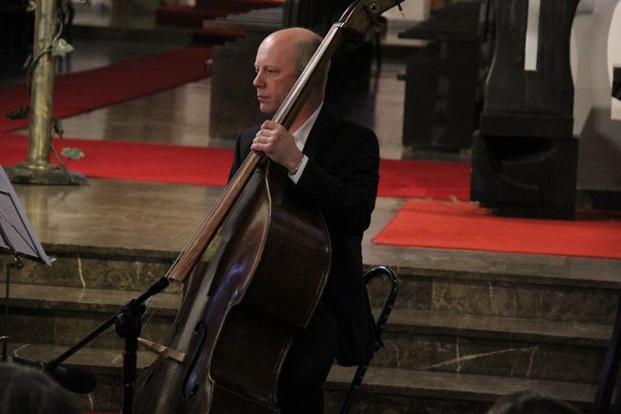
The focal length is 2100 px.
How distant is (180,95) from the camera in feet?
62.1

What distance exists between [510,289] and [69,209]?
2.49 metres

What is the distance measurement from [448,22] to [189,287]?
1004cm

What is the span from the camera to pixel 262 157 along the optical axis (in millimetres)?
5736

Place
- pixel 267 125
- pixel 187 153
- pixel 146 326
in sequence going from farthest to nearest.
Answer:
pixel 187 153, pixel 146 326, pixel 267 125

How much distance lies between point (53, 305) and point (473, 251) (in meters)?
1.86

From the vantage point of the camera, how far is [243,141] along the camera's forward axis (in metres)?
6.45

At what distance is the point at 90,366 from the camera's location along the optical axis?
8039 millimetres

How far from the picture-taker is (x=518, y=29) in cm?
1020

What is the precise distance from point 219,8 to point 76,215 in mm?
22401

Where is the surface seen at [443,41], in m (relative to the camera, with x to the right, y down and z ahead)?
(0.94, -1.17, 14.86)

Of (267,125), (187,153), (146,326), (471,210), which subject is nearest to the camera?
(267,125)

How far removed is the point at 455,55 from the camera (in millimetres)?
14785

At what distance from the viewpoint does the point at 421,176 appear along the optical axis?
1250 centimetres

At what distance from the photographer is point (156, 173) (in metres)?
12.0

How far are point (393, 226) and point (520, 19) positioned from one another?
1216mm

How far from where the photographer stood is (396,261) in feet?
28.1

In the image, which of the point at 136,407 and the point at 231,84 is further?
the point at 231,84

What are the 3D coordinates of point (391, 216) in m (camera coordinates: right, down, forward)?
(0.40, 0.05, 10.31)

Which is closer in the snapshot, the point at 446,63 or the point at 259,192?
the point at 259,192

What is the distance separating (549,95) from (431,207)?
0.90m

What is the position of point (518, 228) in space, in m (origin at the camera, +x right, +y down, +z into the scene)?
(0.99, 0.10, 9.99)

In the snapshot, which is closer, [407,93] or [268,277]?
[268,277]
